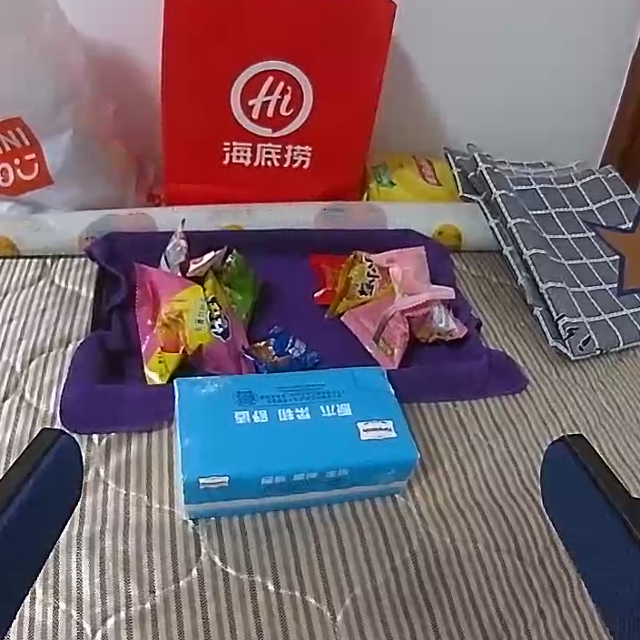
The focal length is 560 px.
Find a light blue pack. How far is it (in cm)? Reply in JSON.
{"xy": [268, 439], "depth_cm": 34.2}
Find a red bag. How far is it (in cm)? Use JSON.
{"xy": [273, 67], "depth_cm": 52.9}
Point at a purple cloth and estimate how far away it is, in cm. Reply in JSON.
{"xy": [107, 395], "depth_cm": 38.0}
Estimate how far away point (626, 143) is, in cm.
77.0
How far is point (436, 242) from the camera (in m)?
0.61
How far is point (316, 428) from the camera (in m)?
0.35
